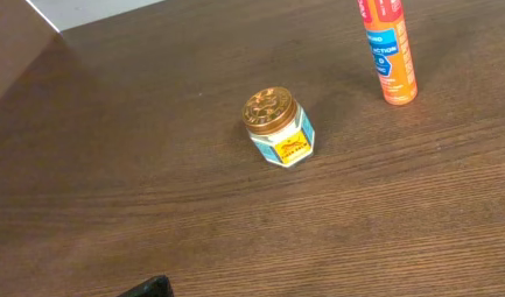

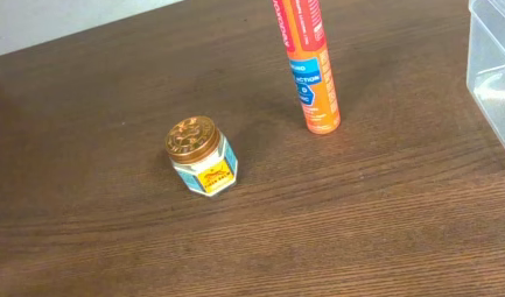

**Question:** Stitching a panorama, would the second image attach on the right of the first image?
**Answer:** Yes.

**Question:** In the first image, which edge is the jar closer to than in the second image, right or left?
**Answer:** Right.

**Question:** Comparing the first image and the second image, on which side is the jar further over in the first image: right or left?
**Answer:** Right.

